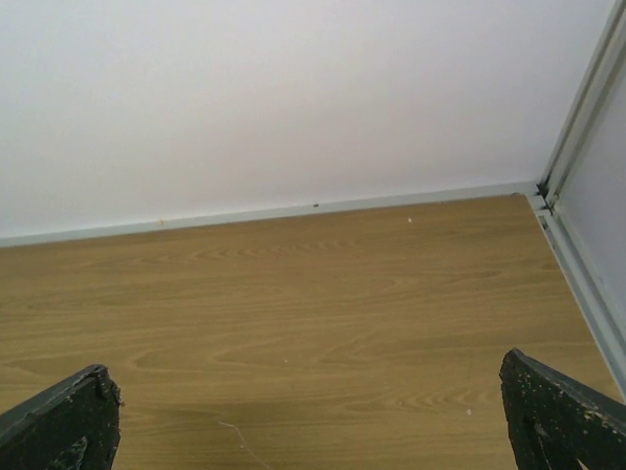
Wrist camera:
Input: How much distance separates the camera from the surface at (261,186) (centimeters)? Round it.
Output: 65 centimeters or so.
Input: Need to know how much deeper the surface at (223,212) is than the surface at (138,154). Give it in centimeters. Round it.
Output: 10 centimeters behind.
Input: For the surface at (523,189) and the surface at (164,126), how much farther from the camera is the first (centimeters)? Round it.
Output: 9 centimeters, approximately.
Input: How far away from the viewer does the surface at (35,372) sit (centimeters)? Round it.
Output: Looks like 53 centimeters.
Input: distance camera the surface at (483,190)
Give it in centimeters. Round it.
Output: The surface at (483,190) sits about 65 centimeters away.
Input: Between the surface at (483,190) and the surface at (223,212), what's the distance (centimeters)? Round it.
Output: Looks like 42 centimeters.
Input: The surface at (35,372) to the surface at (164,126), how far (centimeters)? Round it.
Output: 37 centimeters
